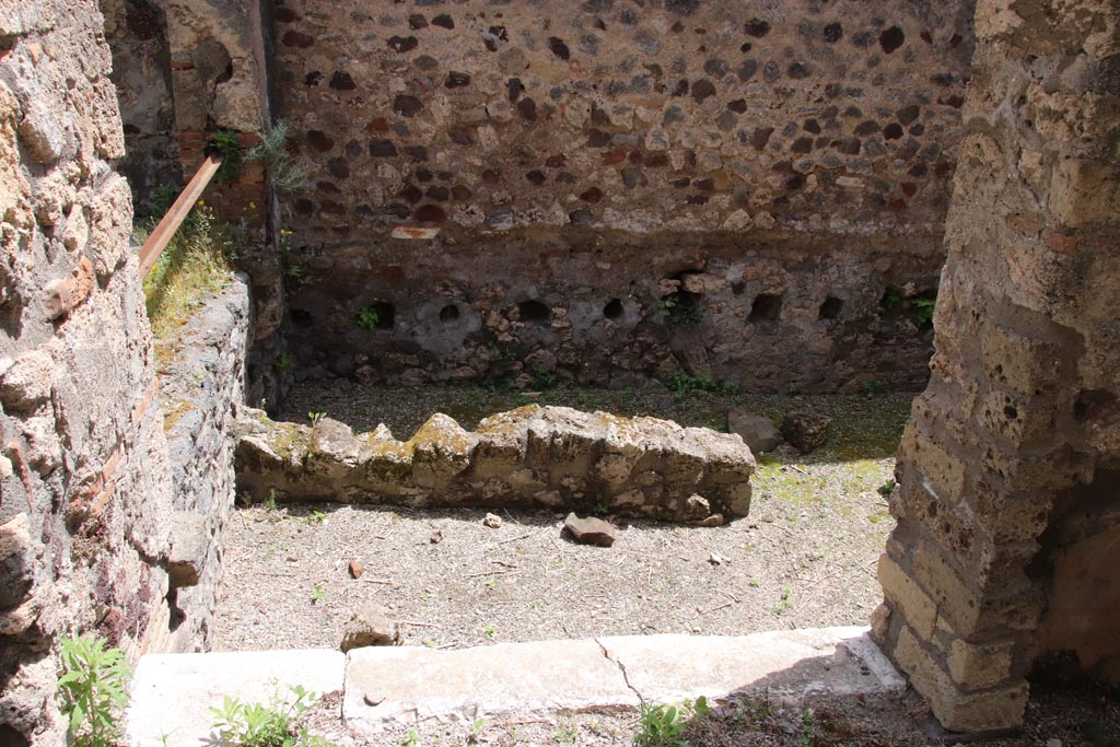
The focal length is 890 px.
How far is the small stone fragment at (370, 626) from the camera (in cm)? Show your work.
Endpoints: (341, 637), (401, 637)
Real size: about 23.9 cm
Size in pixels = 401 - 341 = 60 px
Depth = focal length * real size / size in pixels = 890 * 23.9 / 60 = 354.5 cm
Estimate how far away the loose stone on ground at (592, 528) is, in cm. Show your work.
Endpoints: (563, 526), (615, 535)
Real size: about 26.8 cm
Size in pixels = sqrt((615 - 563)^2 + (535 - 526)^2) = 53 px
Depth = focal length * real size / size in pixels = 890 * 26.8 / 53 = 450.0 cm
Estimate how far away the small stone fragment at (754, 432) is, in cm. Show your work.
Endpoints: (731, 410), (774, 449)
Real size: about 37.5 cm
Size in pixels = sqrt((774 - 731)^2 + (449 - 410)^2) = 58 px
Depth = focal length * real size / size in pixels = 890 * 37.5 / 58 = 575.4 cm
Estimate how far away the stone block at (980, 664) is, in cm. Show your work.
Endpoints: (947, 664), (1012, 664)
Real size: about 18.1 cm
Size in pixels = 1012 - 947 = 65 px
Depth = focal length * real size / size in pixels = 890 * 18.1 / 65 = 247.8 cm
